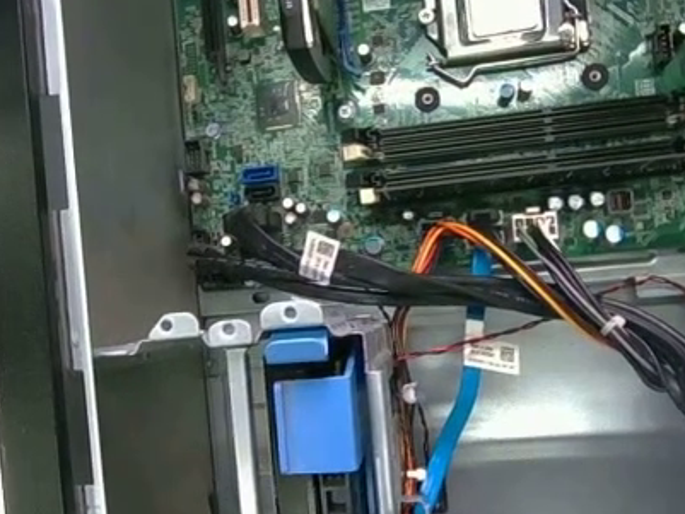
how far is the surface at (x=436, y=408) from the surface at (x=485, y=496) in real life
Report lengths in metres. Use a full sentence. The 3D distance between the surface at (x=485, y=496) and the surface at (x=436, y=408) comes to 0.050 m.
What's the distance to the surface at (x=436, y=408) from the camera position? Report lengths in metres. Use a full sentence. The surface at (x=436, y=408) is at a depth of 0.334 m.
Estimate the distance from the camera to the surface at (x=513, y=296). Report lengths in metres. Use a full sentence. Along the camera's viewing axis, the surface at (x=513, y=296) is 0.267 m out.
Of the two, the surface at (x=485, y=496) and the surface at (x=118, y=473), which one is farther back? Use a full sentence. Seen from the camera, of the surface at (x=485, y=496) and the surface at (x=118, y=473) the further one is the surface at (x=485, y=496).
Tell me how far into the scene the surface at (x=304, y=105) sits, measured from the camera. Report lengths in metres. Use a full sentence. The estimated depth of the surface at (x=304, y=105) from the camera is 0.335 m.
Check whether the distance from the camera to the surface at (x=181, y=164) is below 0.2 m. Nope
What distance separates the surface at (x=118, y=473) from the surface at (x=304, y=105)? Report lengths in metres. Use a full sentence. The segment joining the surface at (x=118, y=473) and the surface at (x=304, y=105) has a length of 0.193 m.
